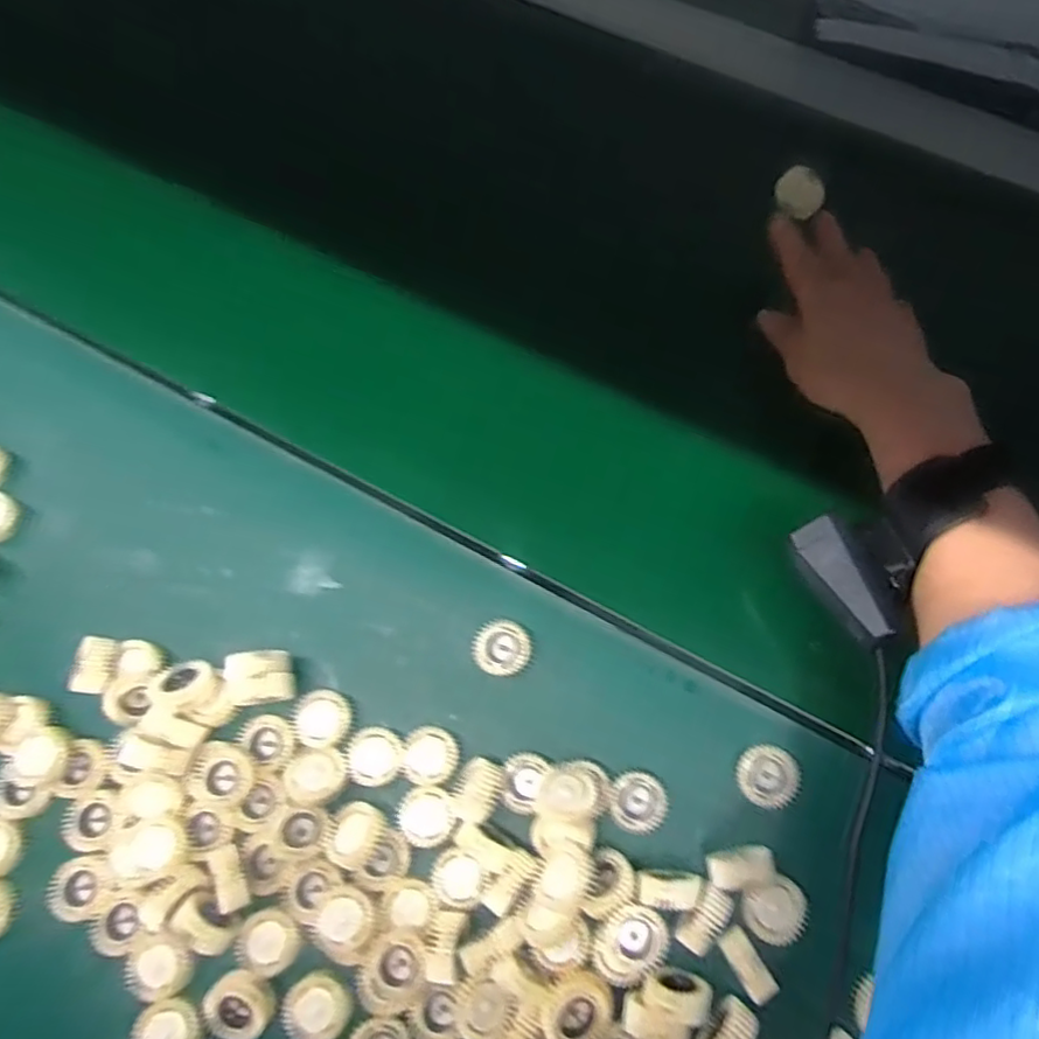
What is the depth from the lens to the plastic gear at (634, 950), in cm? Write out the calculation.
Edge pixels: (600, 974), (659, 914)
Actual size across the line of sight: about 4.2 cm
Apparent size = sqrt((659 - 600)^2 + (974 - 914)^2) = 84 px
Focal length: about 690 px
Depth = focal length * actual size / apparent size = 690 * 4.2 / 84 = 34.5 cm
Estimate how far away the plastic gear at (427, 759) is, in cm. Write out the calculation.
Edge pixels: (431, 726), (431, 786)
Actual size across the line of sight: about 3.3 cm
Apparent size = 786 - 726 = 60 px
Depth = focal length * actual size / apparent size = 690 * 3.3 / 60 = 38.0 cm
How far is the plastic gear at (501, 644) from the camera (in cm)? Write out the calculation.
Edge pixels: (471, 648), (532, 648)
Actual size across the line of sight: about 3.4 cm
Apparent size = 532 - 471 = 61 px
Depth = focal length * actual size / apparent size = 690 * 3.4 / 61 = 38.5 cm
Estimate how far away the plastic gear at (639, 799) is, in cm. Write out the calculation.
Edge pixels: (638, 770), (638, 834)
Actual size across the line of sight: about 3.4 cm
Apparent size = 834 - 770 = 64 px
Depth = focal length * actual size / apparent size = 690 * 3.4 / 64 = 36.7 cm
